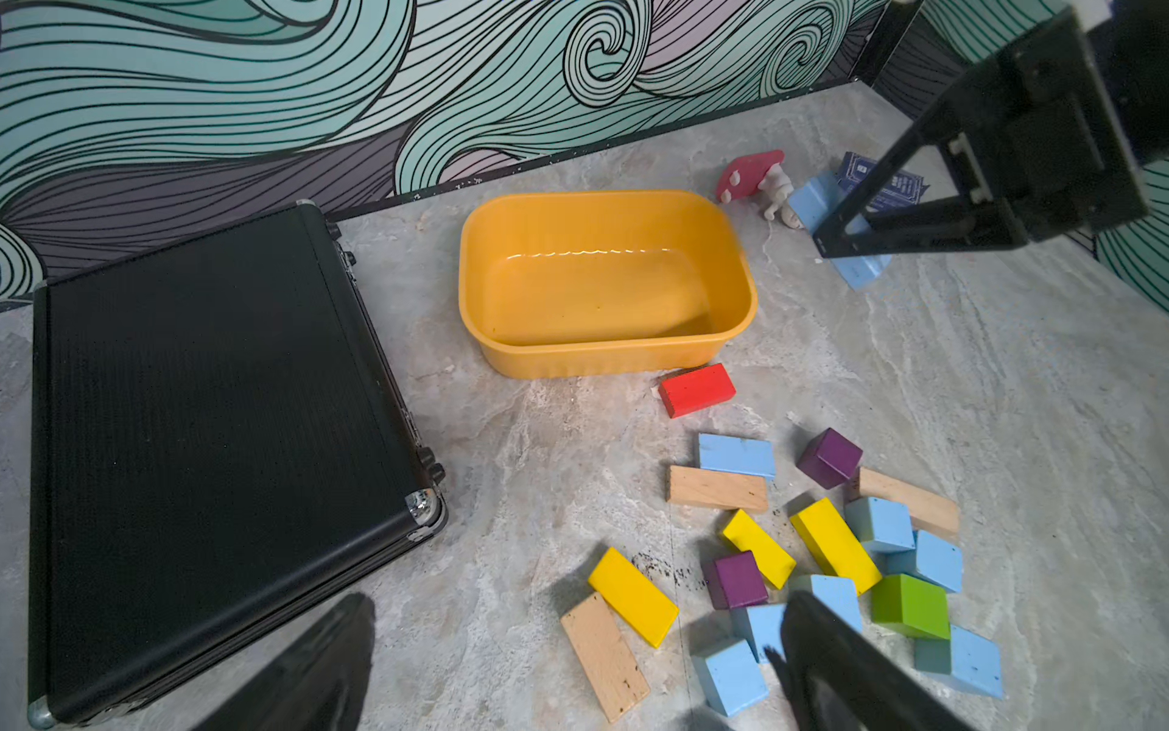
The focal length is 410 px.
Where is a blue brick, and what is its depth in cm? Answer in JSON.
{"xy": [964, 661], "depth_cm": 26.0}
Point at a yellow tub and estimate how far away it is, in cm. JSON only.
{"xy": [606, 282], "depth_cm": 41.8}
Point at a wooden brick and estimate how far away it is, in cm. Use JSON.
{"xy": [590, 625], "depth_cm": 25.6}
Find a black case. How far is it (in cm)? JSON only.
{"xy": [237, 476], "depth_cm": 25.3}
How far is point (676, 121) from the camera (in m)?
0.59
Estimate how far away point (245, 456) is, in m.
0.26
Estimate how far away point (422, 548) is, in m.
0.30
